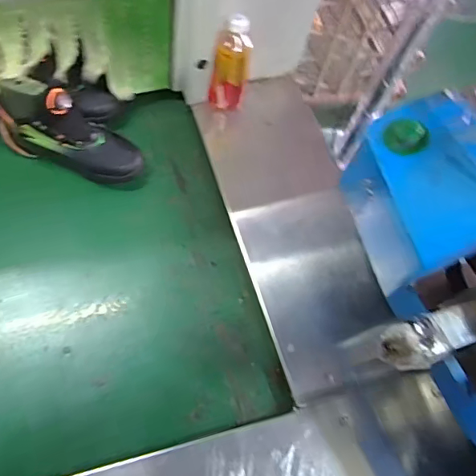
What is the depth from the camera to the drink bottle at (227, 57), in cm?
88.3
